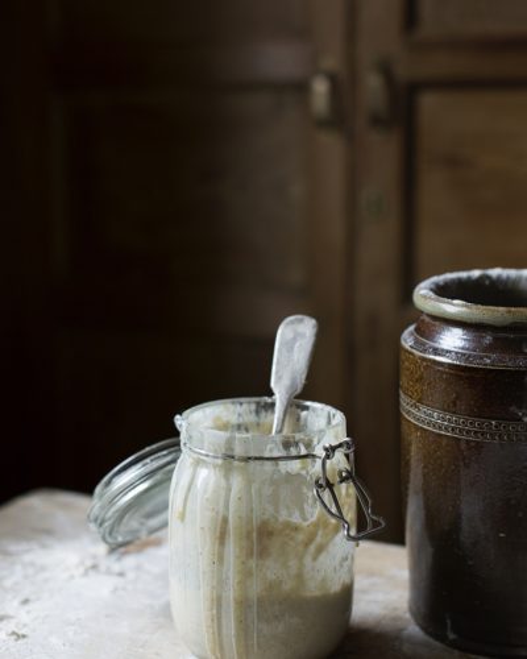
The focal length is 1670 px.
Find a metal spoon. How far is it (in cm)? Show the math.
Position in the image: (290, 363)
Edges: (276, 434), (301, 315)
Size in pixels = √((301 - 276)² + (434 - 315)²) = 122 px
True size ≈ 6.9 cm
Distance from the camera = focal length · true size / size in pixels = 1670 · 6.9 / 122 = 94.5 cm
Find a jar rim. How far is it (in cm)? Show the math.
Position in the image: (262, 435)
Edges: (174, 418), (344, 418)
Size in pixels = 344 - 174 = 170 px
True size ≈ 9.5 cm
Distance from the camera = focal length · true size / size in pixels = 1670 · 9.5 / 170 = 93.3 cm
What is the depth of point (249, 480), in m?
0.89
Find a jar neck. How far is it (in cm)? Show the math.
Position in the image: (256, 427)
Edges: (179, 429), (344, 429)
Size in pixels = 344 - 179 = 165 px
True size ≈ 9.3 cm
Distance from the camera = focal length · true size / size in pixels = 1670 · 9.3 / 165 = 94.1 cm
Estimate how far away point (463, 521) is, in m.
0.93
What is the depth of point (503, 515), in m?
0.91
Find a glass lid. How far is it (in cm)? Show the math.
Position in the image: (135, 494)
Edges: (104, 541), (175, 438)
Size in pixels = √((175 - 104)² + (541 - 438)²) = 125 px
True size ≈ 7.3 cm
Distance from the camera = focal length · true size / size in pixels = 1670 · 7.3 / 125 = 97.5 cm
